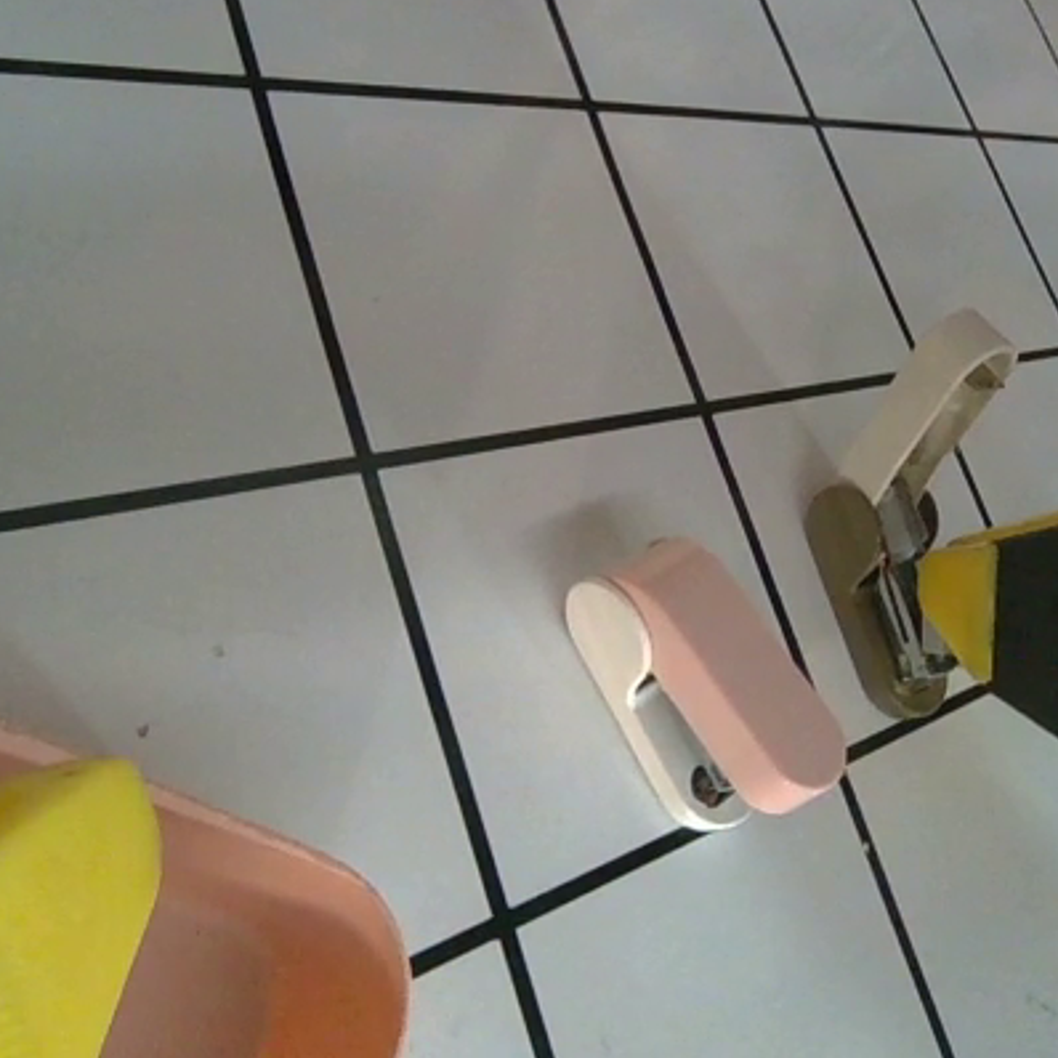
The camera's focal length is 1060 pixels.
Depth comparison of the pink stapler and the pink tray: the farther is the pink stapler.
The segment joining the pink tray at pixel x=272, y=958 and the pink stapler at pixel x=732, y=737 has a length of 9.4 cm.
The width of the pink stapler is 4.3 cm.
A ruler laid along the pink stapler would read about 6.0 cm.
